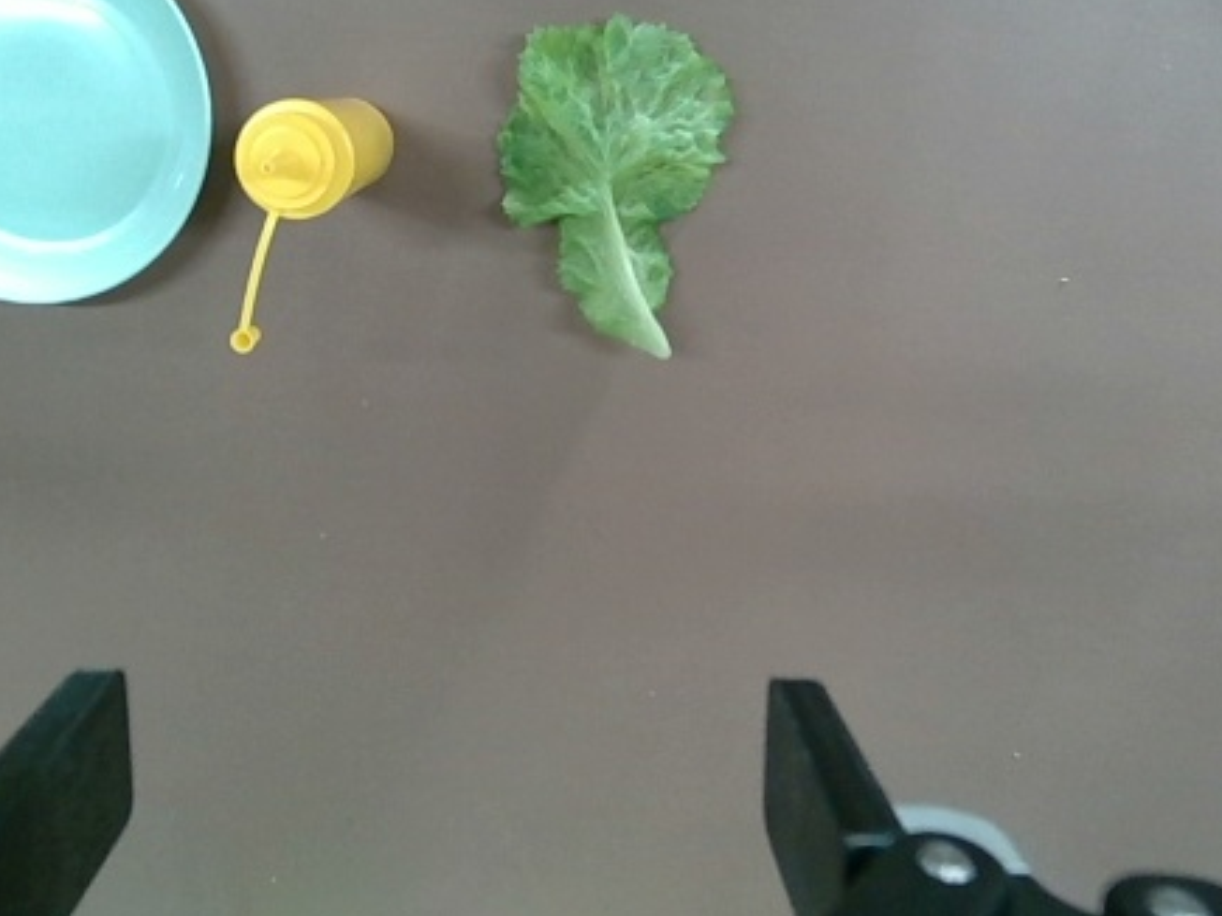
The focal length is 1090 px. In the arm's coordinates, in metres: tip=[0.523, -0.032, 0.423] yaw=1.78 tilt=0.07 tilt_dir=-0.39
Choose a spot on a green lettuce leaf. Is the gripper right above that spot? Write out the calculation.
Green lettuce leaf: pixel (619, 119)
Where the gripper would land: (534, 279)
Offset right in the image ≈ 0.044 m
Offset up in the image ≈ 0.084 m
Image right, in the arm's axes = (cos(yaw), sin(yaw)) = (cos(1.78), sin(1.78)) = (-0.208, 0.978)
Image up, in the arm's axes = (-sin(yaw), cos(yaw)) = (-0.978, -0.208)
Move = offset right × image right + offset up × image up = 0.044 × (-0.208, 0.978) + 0.084 × (-0.978, -0.208) = (-0.091, 0.026) m
New position = tip + move = (0.523, -0.032) + (-0.091, 0.026) = (0.432, -0.006) m
Distance to move = √((-0.091)² + 0.026²) = 0.095 m
Lined up (within 0.02 m)? 0.095 ≥ 0.02, so no
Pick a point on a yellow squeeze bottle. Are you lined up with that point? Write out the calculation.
Yellow squeeze bottle: pixel (307, 155)
Where the gripper would land: (534, 279)
Offset right in the image ≈ -0.083 m
Offset up in the image ≈ 0.072 m
Image right, in the arm's axes = (cos(yaw), sin(yaw)) = (cos(1.78), sin(1.78)) = (-0.208, 0.978)
Image up, in the arm's axes = (-sin(yaw), cos(yaw)) = (-0.978, -0.208)
Move = offset right × image right + offset up × image up = -0.083 × (-0.208, 0.978) + 0.072 × (-0.978, -0.208) = (-0.053, -0.096) m
New position = tip + move = (0.523, -0.032) + (-0.053, -0.096) = (0.470, -0.128) m
Distance to move = √((-0.053)² + (-0.096)²) = 0.110 m
Lined up (within 0.02 m)? 0.110 ≥ 0.02, so no
